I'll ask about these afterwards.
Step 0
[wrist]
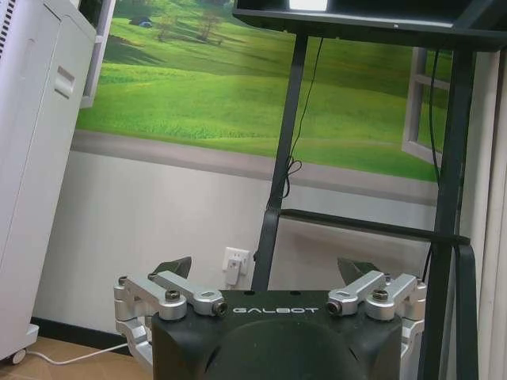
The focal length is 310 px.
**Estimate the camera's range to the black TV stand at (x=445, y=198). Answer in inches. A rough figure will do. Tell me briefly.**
About 37 inches.

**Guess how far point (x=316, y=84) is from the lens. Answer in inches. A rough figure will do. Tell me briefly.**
Roughly 45 inches from the viewpoint.

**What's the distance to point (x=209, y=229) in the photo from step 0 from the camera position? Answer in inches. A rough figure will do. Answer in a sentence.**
I'd estimate 44 inches.

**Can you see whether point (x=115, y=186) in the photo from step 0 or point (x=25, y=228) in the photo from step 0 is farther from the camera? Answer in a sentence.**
It would be point (x=115, y=186) in the photo from step 0.

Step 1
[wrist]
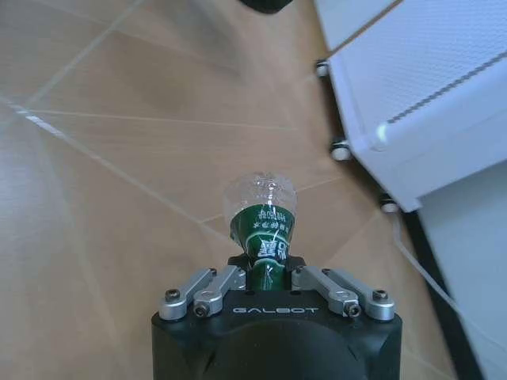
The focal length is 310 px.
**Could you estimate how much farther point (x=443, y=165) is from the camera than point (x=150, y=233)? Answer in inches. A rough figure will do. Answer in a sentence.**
Point (x=443, y=165) sits 20 inches further back.

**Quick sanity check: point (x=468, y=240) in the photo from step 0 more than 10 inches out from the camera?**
yes

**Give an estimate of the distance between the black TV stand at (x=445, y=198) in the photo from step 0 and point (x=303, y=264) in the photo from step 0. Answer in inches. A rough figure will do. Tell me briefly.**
~19 inches

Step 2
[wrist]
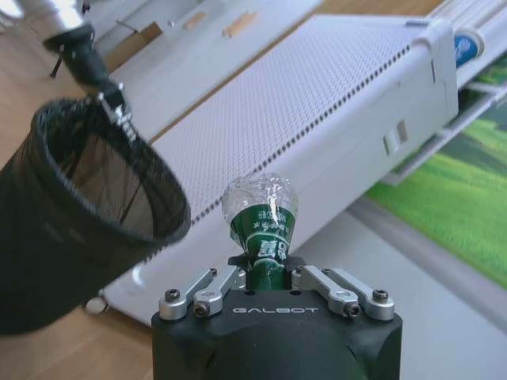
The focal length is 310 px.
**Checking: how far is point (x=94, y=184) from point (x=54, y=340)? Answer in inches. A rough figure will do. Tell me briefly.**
About 12 inches, straight-line.

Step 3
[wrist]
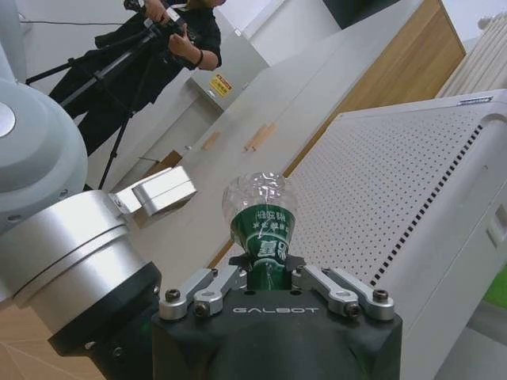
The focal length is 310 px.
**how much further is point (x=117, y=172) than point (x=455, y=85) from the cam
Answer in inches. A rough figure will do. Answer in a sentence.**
Point (x=117, y=172) sits 56 inches further back.

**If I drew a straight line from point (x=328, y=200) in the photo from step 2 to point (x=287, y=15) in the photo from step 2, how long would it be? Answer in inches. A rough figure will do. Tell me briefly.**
Roughly 32 inches.

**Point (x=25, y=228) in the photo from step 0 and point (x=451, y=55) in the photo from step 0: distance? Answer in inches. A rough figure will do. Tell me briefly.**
Best guess: 59 inches.

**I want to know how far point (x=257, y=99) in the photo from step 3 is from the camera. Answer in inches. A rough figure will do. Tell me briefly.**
Depth: 79 inches.

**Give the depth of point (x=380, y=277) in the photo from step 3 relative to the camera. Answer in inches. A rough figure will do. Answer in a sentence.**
Its depth is about 22 inches.

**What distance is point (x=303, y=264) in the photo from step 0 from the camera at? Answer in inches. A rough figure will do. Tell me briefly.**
43 inches or so.

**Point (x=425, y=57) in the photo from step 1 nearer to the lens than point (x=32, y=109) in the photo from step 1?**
no

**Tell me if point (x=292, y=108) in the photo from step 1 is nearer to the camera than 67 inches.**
yes

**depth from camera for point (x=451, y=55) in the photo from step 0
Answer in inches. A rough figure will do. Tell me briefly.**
About 44 inches.

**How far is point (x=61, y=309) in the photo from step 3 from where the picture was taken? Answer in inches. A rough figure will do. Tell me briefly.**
Roughly 6 inches.

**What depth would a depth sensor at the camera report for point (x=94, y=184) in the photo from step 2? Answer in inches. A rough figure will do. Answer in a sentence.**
The camera is 20 inches from point (x=94, y=184) in the photo from step 2.

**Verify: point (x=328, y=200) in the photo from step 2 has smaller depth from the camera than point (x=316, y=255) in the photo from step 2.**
yes

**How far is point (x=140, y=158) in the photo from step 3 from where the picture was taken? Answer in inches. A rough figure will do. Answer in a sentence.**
That's 109 inches.

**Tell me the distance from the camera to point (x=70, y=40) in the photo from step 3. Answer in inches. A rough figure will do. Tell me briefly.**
About 94 inches from the camera.

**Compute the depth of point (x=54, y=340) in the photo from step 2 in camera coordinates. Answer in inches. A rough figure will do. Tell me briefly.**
22 inches from the camera.

